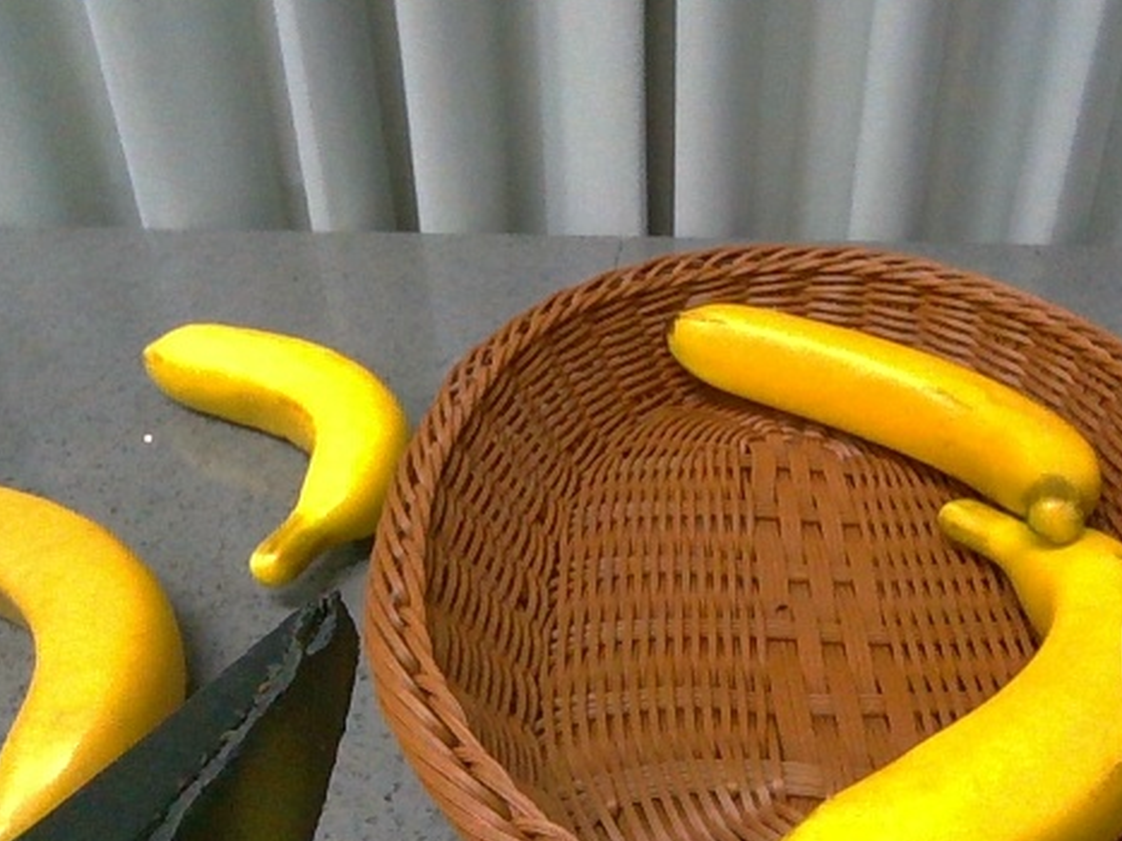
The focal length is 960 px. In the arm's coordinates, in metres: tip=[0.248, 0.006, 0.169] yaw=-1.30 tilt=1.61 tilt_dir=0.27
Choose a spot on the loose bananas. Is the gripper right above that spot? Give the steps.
Loose bananas: pixel (46, 616)
Spot straight below the gripper: below the picture
Error right in the picture ≈ -0.187 m
Error up in the picture ≈ 0.143 m
Picture right, in the arm's axes = (cos(yaw), sin(yaw)) = (cos(-1.30), sin(-1.30)) = (0.267, -0.964)
Picture up, in the arm's axes = (-sin(yaw), cos(yaw)) = (0.964, 0.267)
Move = error right × picture right + error up × picture up = -0.187 × (0.267, -0.964) + 0.143 × (0.964, 0.267) = (0.088, 0.218) m
Target = tip + move = (0.248, 0.006) + (0.088, 0.218) = (0.336, 0.224) m
Distance to move = √(0.088² + 0.218²) = 0.235 m
Lined up (within 0.02 m)? 0.235 ≥ 0.02, so no
